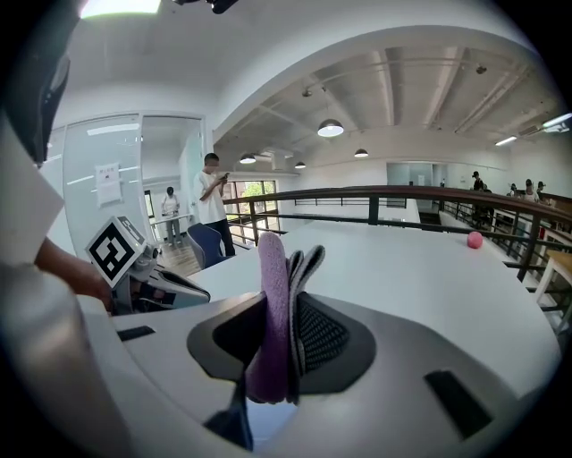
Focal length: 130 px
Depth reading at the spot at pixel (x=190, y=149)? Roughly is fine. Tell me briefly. It's roughly 2.0 meters from the lens.
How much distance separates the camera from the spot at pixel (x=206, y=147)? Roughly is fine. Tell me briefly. About 1.8 meters from the camera.
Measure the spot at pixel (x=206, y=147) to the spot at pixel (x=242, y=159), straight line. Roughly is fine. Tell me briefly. Just about 2.4 meters.
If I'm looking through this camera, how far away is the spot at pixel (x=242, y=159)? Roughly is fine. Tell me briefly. I'd say 4.0 meters.
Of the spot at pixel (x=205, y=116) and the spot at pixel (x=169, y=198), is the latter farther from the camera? yes
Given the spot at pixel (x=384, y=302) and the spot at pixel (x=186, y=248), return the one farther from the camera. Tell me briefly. It would be the spot at pixel (x=186, y=248).
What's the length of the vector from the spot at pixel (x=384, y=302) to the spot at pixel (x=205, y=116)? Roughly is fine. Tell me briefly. Around 2.8 meters.
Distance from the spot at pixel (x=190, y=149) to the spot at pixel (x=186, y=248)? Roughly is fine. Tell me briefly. My estimate is 2.4 meters.
